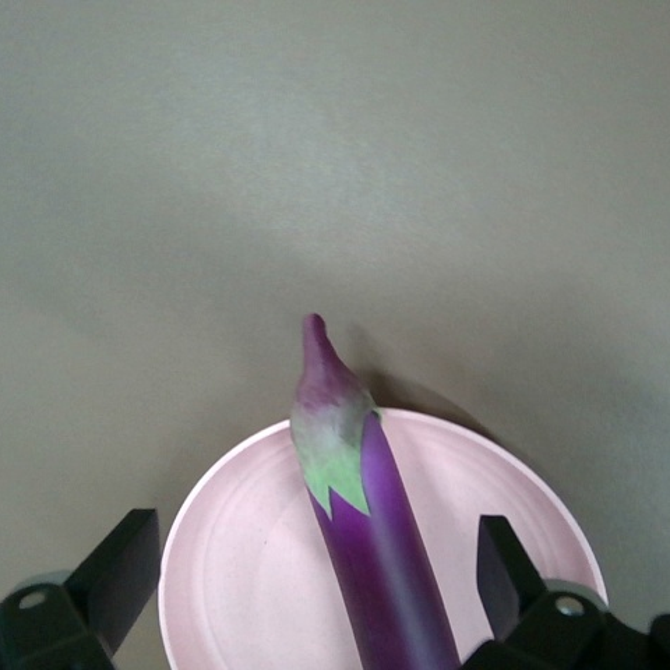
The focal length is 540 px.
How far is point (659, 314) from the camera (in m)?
0.229
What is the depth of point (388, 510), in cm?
18.9
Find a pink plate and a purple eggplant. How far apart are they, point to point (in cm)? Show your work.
Pink plate: at (251, 599), depth ≈ 26.6 cm
Purple eggplant: at (353, 482), depth ≈ 18.9 cm
Gap across the image ≈ 9.3 cm
Depth gap = 26.6 - 18.9 = 7.7 cm
Straight-line distance = √(gap across the image² + depth gap²) = √(9.3² + 7.7²) = 12.1 cm
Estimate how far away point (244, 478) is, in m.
0.252
